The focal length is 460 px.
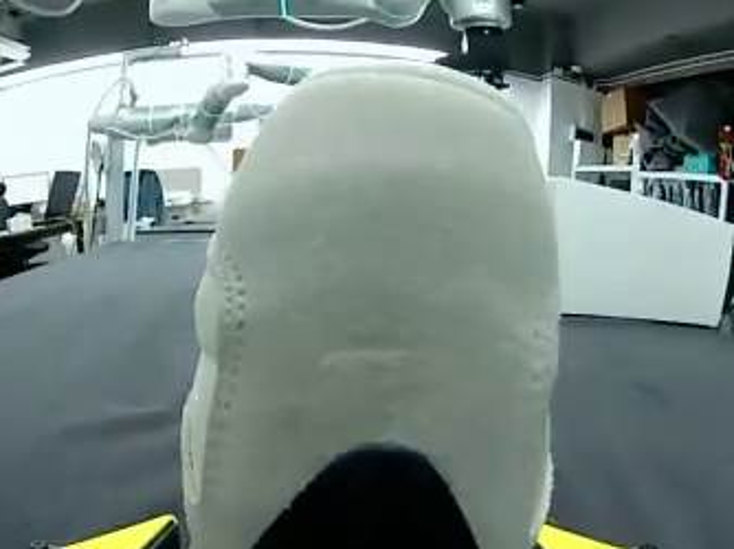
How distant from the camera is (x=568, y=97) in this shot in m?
4.699

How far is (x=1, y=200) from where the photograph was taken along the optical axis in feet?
11.570

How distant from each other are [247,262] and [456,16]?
0.733 m

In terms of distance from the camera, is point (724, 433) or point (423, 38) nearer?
point (724, 433)

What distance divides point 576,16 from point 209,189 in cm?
453.6

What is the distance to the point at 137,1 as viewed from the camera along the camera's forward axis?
3.988m

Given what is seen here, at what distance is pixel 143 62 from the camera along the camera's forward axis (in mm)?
2194

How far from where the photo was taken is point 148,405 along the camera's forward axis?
19.9 centimetres

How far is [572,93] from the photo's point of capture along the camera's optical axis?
184.62 inches

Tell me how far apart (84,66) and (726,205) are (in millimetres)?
6181

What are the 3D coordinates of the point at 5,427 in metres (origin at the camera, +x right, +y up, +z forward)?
(-0.171, -0.063, 0.159)

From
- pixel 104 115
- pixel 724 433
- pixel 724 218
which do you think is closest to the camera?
pixel 724 433

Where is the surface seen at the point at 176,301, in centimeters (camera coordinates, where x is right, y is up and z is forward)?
(-17.5, -2.1, 40.0)

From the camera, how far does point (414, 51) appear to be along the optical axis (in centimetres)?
452.5

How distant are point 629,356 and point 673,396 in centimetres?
8.1

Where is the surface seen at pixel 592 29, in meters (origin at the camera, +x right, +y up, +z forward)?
(2.443, 2.808, 4.139)

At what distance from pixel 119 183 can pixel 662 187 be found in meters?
3.829

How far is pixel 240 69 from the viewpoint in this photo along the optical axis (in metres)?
1.422

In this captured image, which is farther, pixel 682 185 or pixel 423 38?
pixel 423 38

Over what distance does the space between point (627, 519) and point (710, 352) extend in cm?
35.4

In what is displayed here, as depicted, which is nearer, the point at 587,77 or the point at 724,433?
the point at 724,433

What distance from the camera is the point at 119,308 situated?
367mm

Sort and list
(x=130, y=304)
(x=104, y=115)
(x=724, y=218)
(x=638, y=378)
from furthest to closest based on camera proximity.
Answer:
(x=724, y=218), (x=104, y=115), (x=130, y=304), (x=638, y=378)
